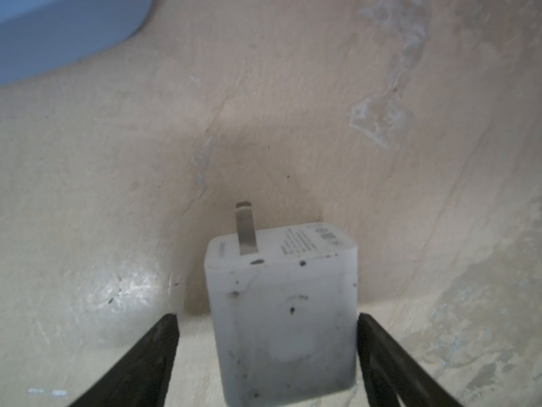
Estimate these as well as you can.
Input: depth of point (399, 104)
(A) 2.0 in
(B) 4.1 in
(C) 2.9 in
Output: B
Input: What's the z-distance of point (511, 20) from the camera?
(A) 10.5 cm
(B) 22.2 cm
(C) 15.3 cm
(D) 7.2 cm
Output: A
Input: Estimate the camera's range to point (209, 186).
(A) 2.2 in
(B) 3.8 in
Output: B
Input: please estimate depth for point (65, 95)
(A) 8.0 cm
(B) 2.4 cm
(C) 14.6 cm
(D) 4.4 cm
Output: A
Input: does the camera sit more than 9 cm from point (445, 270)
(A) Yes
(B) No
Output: A
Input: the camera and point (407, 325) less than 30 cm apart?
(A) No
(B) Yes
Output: B
